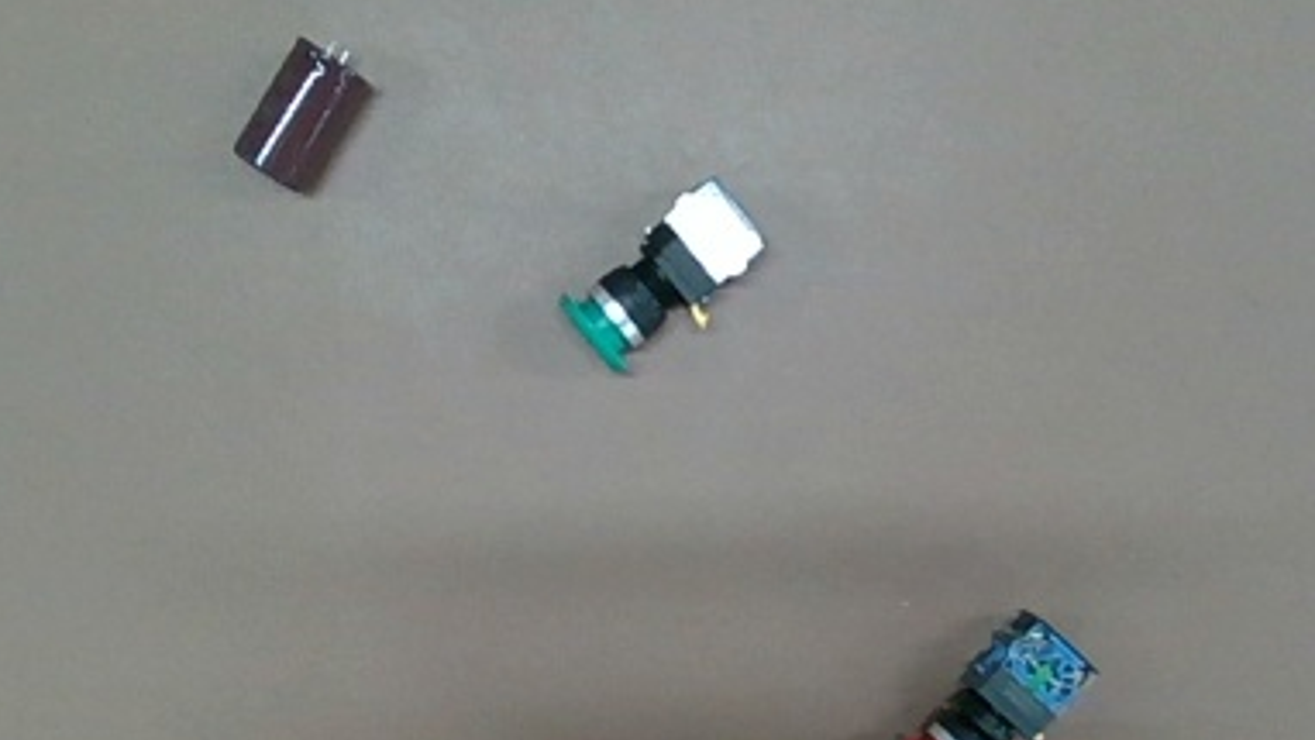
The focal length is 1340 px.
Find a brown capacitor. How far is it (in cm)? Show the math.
Pixel: (304, 115)
Edge pixels: (270, 173), (343, 53)
Size in pixels = sqrt((343 - 270)**2 + (173 - 53)**2) = 140 px
True size ~ 5.3 cm
Depth = focal length * true size / size in pixels = 1340 * 5.3 / 140 = 50.7 cm
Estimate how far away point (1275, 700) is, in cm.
56.7
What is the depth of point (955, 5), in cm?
51.7
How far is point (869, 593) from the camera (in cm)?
55.8
